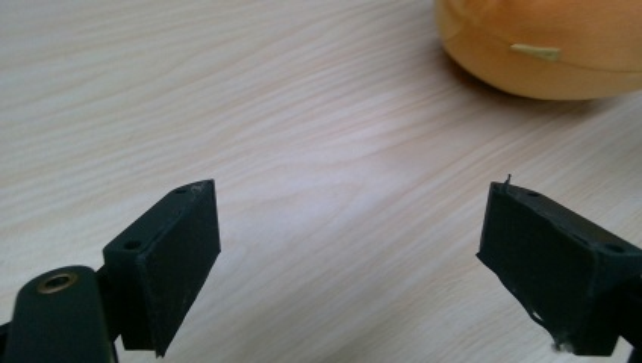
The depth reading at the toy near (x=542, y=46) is 15.6 cm.
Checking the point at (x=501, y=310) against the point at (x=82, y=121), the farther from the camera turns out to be the point at (x=82, y=121).
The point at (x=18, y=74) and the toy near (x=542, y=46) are 28.1 cm apart.
